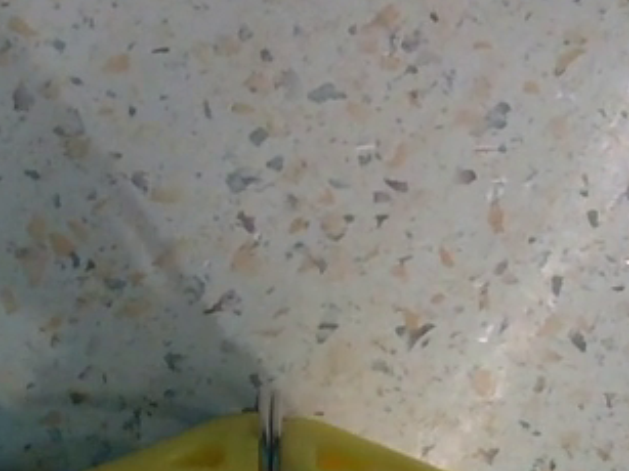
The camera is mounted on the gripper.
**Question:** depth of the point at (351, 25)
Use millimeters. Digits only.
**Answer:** 97

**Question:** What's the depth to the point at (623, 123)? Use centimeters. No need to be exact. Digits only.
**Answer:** 11

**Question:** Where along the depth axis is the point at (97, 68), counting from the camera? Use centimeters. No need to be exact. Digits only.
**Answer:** 9

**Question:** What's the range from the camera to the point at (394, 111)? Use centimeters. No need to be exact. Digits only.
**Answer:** 10

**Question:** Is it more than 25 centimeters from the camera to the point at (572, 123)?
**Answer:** No.

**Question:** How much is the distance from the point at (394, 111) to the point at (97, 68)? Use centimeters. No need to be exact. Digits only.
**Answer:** 4

